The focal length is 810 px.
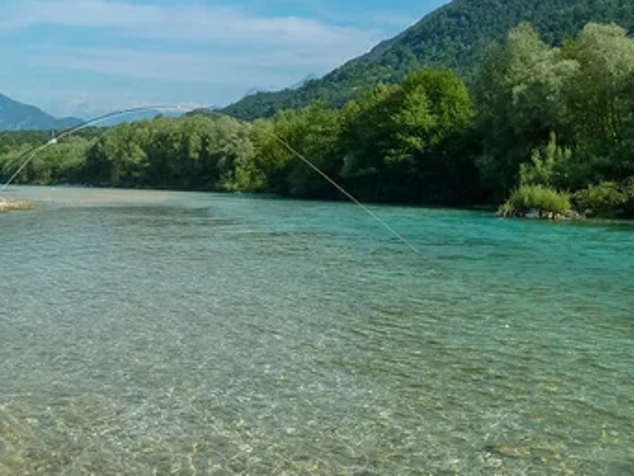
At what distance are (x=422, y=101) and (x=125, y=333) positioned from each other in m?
69.0

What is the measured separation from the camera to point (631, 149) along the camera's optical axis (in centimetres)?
5327

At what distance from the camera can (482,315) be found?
47.5 feet

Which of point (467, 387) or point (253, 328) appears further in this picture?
point (253, 328)

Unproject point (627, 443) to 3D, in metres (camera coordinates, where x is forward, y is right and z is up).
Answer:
(7.42, 2.91, -1.93)

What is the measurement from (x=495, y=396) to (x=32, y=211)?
46695 mm

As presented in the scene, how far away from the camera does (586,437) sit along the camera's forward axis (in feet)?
24.9

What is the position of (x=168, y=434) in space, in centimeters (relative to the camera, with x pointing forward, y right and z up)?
(766, -140, -186)

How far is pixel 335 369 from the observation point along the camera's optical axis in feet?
34.4

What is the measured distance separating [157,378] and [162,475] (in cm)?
336

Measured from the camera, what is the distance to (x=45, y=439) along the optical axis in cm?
740

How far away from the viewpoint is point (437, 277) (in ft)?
66.2

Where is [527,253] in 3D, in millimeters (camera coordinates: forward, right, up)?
(26620, 7010, -528)

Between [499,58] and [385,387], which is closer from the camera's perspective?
[385,387]

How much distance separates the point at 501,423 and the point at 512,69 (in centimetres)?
5809

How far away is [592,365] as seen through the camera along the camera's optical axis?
1058 cm

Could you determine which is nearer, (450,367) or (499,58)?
(450,367)

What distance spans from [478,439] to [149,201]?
68.1 metres

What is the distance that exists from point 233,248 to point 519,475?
22.4m

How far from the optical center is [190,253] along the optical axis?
26.5 m

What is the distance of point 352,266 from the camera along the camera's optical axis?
22.6 metres

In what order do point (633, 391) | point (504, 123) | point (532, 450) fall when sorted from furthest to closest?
point (504, 123), point (633, 391), point (532, 450)

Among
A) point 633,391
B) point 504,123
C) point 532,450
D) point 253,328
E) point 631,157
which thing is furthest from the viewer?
point 504,123
